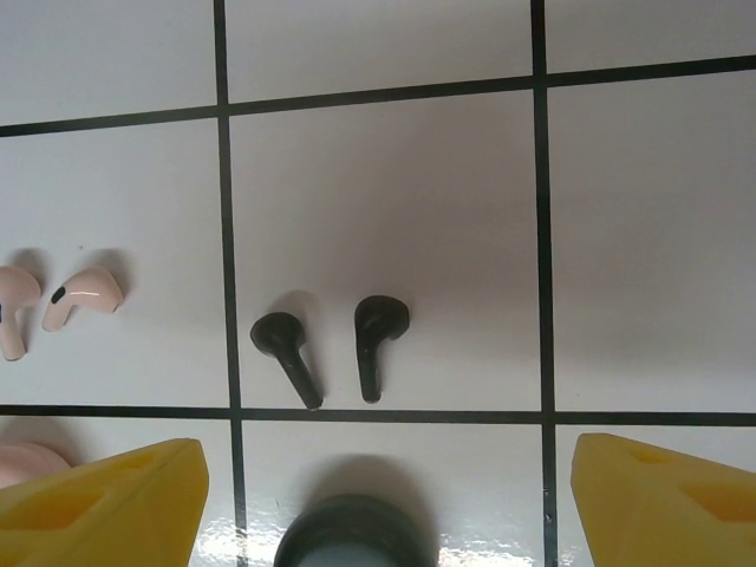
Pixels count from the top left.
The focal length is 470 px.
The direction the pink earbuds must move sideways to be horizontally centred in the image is right.
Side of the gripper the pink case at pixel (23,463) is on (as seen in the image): left
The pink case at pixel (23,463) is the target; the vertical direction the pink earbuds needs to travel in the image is down.
